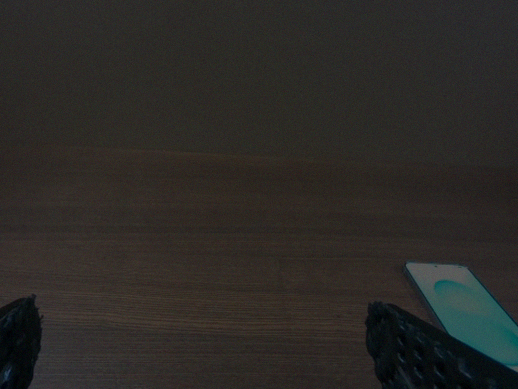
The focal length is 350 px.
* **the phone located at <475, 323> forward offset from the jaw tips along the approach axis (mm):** 160
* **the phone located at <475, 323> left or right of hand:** right
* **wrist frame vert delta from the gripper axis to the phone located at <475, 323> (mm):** 169 down
